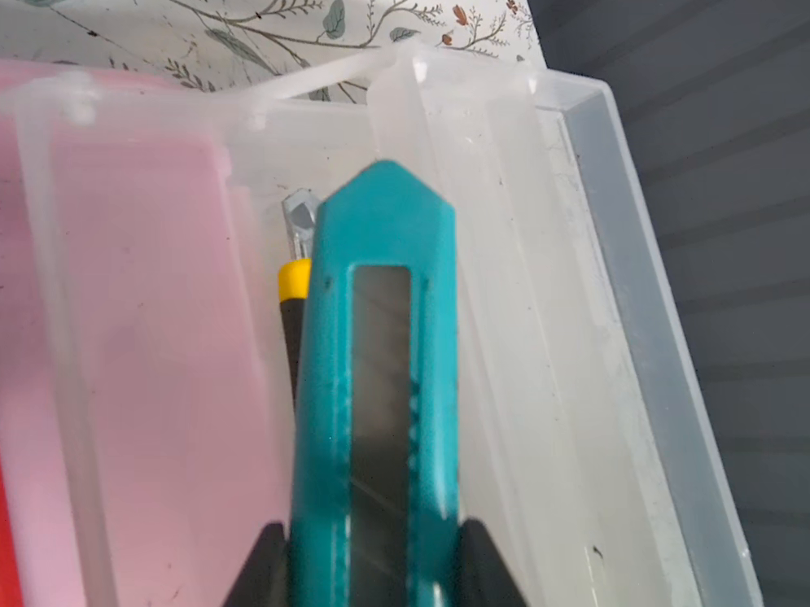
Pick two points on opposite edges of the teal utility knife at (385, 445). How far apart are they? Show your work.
Real size ≈ 2.6 cm
Opposite edges: (295, 444), (457, 446)
Apparent size = √((457 - 295)² + (446 - 444)²) = 162 px
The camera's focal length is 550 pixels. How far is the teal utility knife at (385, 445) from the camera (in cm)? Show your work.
Depth = focal length · real size / apparent size = 550 · 2.6 / 162 = 8.8 cm
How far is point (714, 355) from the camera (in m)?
0.47
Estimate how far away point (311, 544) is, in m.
0.08
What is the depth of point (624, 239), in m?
0.23
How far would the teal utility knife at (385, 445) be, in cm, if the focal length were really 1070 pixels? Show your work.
Depth = focal length · real size / apparent size = 1070 · 2.6 / 162 = 17.2 cm
